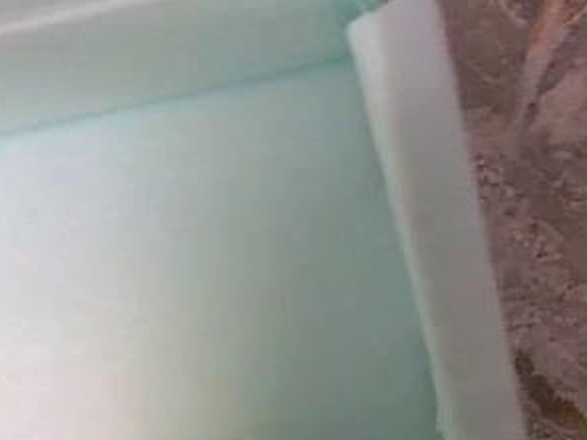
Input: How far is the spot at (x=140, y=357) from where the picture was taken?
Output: 128 mm
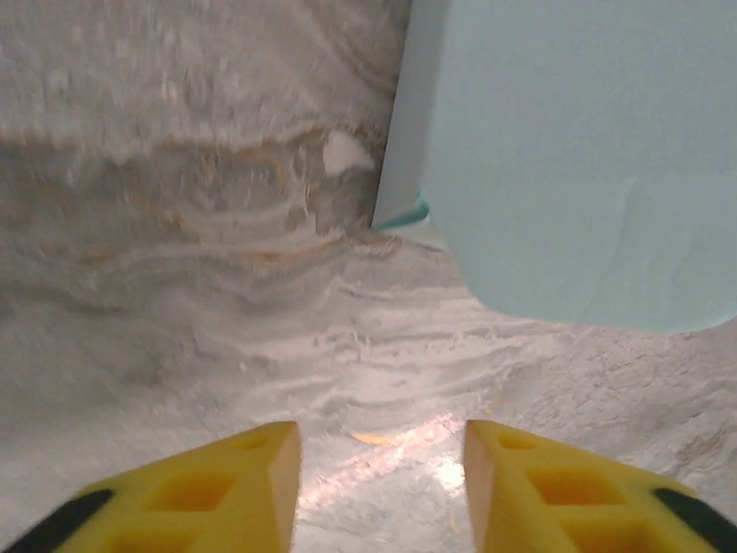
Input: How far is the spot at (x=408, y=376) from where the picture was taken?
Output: 186 mm
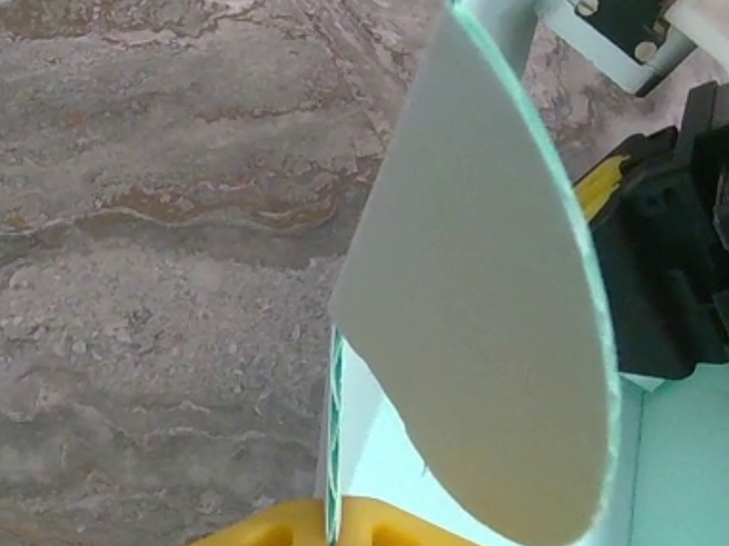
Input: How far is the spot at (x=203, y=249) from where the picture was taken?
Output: 247 mm
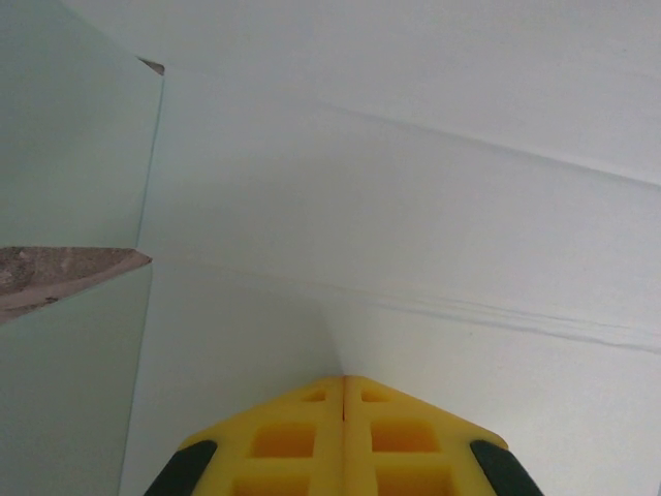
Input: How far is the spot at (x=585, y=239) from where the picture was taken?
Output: 99 mm
